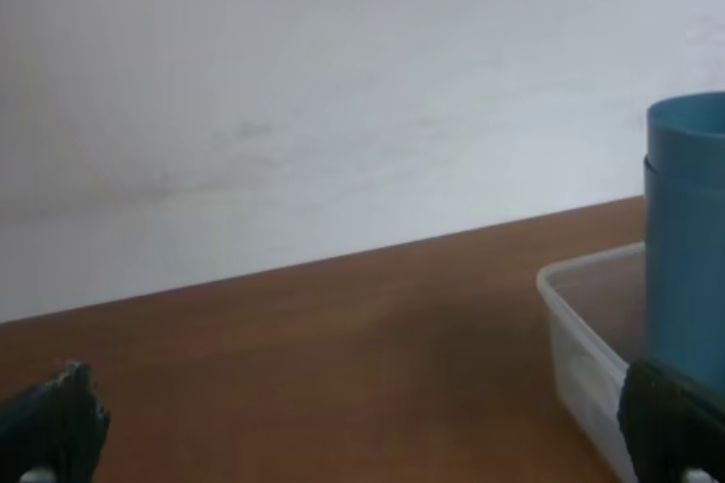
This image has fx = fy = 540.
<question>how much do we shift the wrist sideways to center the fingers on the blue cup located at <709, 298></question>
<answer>Right 0.197 m</answer>
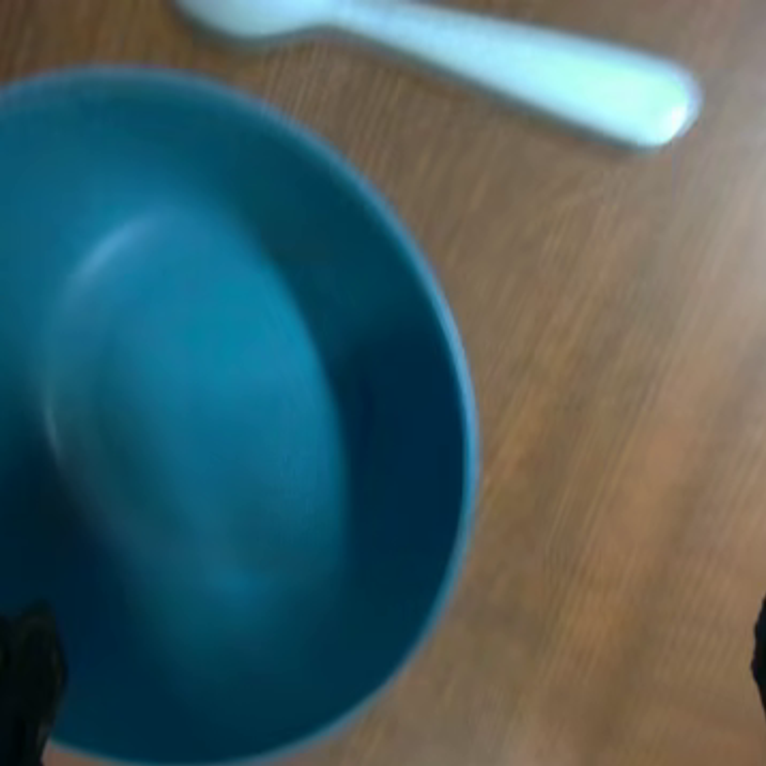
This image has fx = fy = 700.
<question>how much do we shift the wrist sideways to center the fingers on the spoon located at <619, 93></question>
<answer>Right 0.060 m</answer>
